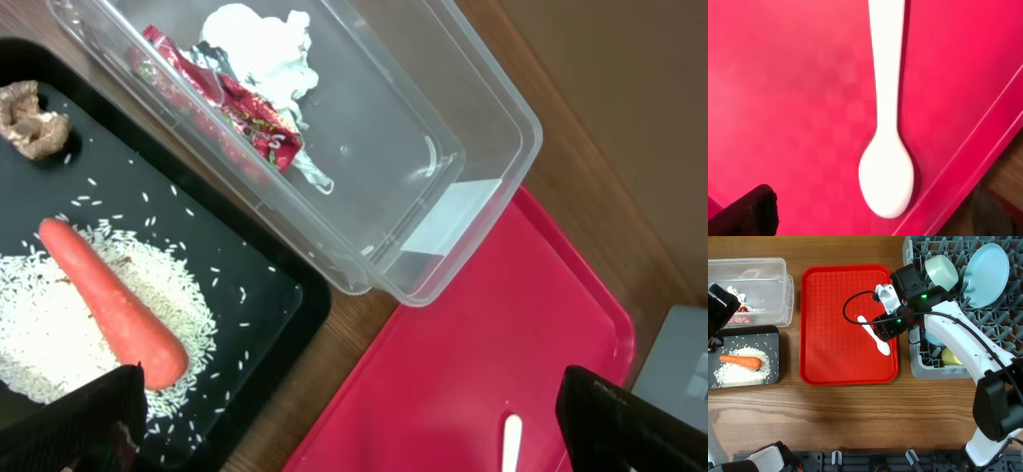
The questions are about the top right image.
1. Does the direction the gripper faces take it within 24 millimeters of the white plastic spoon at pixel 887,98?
Yes.
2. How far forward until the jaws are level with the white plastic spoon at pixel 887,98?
92 millimeters.
